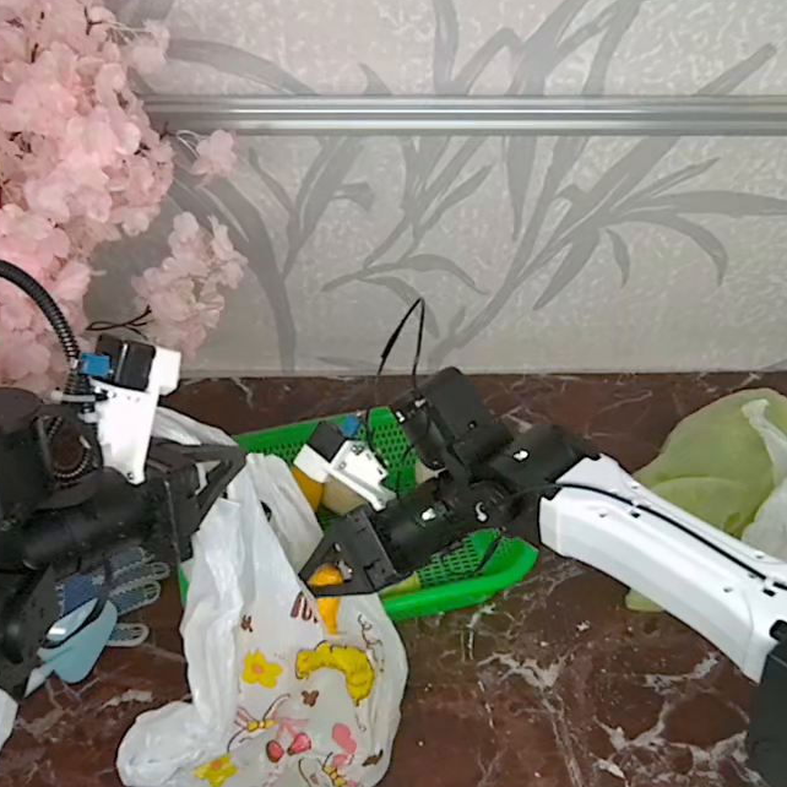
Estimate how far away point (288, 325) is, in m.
1.212
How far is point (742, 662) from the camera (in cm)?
53.9
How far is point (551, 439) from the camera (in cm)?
65.5
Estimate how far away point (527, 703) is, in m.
0.935
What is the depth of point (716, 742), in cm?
90.7
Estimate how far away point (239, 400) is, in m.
1.215
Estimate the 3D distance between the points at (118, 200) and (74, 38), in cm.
12.5
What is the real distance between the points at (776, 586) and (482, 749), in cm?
45.3
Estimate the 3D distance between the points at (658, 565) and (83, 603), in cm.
66.7
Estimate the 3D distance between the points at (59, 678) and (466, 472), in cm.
53.9
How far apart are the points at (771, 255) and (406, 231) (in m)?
0.463
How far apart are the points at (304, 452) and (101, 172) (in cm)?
27.8
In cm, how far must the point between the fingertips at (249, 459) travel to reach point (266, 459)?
7.2
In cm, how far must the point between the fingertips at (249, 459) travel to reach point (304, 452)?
9.4
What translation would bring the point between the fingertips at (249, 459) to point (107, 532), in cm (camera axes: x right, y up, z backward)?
-7.4, -4.6, 10.1
